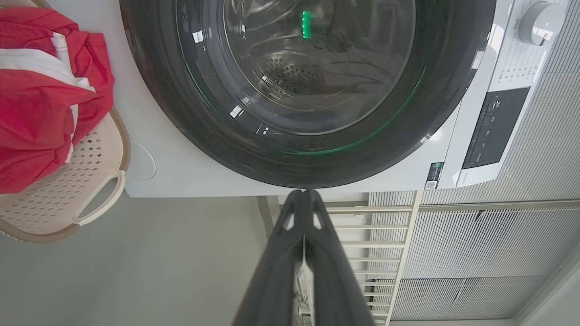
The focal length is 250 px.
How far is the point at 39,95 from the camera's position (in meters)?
0.267

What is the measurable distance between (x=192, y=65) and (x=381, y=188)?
402mm

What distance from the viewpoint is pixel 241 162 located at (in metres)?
0.442

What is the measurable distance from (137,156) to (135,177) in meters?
0.064

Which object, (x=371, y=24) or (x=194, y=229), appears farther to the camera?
(x=194, y=229)

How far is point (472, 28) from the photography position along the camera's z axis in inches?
10.73

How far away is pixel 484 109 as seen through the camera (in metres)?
0.390

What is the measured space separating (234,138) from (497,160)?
49.7 cm

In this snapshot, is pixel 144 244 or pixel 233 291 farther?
pixel 233 291

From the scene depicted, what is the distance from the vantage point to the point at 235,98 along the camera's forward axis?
1.393 ft

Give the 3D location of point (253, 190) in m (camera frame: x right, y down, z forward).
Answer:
(-0.075, 0.058, 0.531)

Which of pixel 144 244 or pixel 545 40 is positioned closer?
pixel 545 40

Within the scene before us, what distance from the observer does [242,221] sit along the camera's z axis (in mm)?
1394

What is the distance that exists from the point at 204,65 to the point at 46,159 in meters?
0.249

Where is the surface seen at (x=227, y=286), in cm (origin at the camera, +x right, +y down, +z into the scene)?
(-28.5, 56.7, 117.3)

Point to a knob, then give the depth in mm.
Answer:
(538, 23), 298 mm

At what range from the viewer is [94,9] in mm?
354

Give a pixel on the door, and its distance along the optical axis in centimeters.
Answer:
[303, 73], 41.1 centimeters

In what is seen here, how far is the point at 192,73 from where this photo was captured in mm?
365
